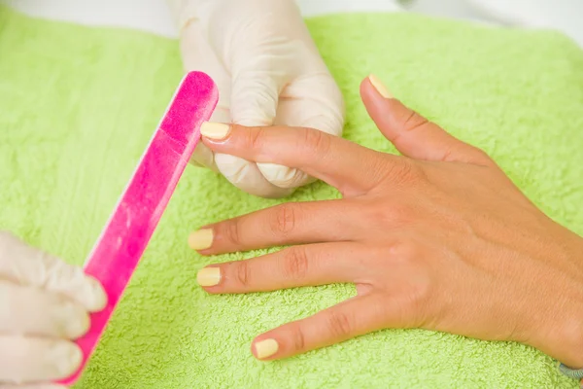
In camera coordinates, the pink nail file seen at (146, 200) has a depth of 430 millimeters.
The point at (404, 48) has a depth from the camera of 582 millimeters.
The distance between the camera and the point at (549, 192) comes out to 534 millimeters.
Looking through the camera, the point at (238, 101) is about 491 millimeters away.
The pink nail file seen at (146, 200) lies at a distance from the point at (404, 48) of about 230 millimeters.
